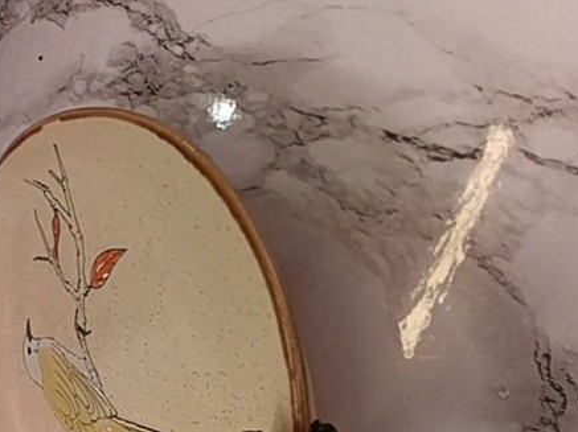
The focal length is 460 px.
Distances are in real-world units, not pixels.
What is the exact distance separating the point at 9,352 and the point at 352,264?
159 millimetres

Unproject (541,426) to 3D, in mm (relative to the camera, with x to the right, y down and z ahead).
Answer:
(68, 56, 101)

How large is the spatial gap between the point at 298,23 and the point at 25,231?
136mm

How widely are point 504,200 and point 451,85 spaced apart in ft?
0.119

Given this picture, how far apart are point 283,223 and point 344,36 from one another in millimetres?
64

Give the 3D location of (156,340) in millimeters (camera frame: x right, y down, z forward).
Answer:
(-41, 39, 135)

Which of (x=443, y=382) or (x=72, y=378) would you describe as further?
(x=72, y=378)

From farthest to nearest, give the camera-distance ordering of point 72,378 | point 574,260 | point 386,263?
point 72,378
point 386,263
point 574,260

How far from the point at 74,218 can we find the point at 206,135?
57 millimetres

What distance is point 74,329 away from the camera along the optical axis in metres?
0.155

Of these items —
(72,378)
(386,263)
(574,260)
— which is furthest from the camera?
(72,378)

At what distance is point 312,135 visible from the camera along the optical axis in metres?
0.141

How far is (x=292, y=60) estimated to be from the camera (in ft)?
0.482

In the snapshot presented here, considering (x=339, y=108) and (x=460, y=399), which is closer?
(x=460, y=399)

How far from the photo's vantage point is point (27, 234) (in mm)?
168

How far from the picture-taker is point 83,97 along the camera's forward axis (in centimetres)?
19.7

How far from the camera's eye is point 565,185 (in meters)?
0.106

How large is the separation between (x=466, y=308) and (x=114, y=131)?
0.117 metres

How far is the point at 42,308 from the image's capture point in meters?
0.165

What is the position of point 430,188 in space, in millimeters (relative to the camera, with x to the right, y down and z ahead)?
(39, -8, 123)

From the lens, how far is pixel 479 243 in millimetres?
115

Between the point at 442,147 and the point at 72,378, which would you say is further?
the point at 72,378

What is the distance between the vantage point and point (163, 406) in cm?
13.2
